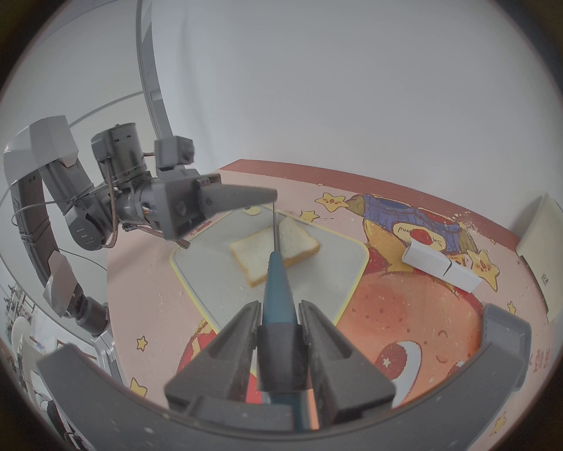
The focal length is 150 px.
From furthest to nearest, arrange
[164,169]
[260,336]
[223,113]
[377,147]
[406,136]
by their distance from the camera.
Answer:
1. [223,113]
2. [377,147]
3. [406,136]
4. [164,169]
5. [260,336]

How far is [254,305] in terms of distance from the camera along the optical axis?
0.268ft

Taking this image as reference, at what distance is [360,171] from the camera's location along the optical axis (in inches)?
14.32

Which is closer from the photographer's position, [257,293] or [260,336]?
[260,336]

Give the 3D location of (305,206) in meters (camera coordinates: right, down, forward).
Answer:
(0.044, -0.034, 0.285)

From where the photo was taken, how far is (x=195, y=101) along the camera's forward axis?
0.583 metres

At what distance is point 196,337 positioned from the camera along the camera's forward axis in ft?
0.412

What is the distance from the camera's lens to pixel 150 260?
0.719 feet

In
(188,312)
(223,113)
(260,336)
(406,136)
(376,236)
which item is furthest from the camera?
(223,113)

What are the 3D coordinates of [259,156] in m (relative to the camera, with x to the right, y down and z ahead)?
(-0.090, -0.270, 0.566)

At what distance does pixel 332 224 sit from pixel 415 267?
135mm

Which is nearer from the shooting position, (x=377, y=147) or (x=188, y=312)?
(x=188, y=312)

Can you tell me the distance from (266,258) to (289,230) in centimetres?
5.7

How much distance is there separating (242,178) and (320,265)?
1.221ft

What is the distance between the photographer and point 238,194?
134 millimetres

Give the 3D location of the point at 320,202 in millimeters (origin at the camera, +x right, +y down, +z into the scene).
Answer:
(76, -43, 290)

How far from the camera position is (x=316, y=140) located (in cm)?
39.3

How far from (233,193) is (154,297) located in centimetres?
19.2

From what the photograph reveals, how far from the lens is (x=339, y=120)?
1.050 ft

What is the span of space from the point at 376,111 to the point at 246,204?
36.0 centimetres

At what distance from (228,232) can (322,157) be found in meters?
0.338

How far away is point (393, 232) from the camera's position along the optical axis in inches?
8.09

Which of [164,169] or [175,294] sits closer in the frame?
[164,169]
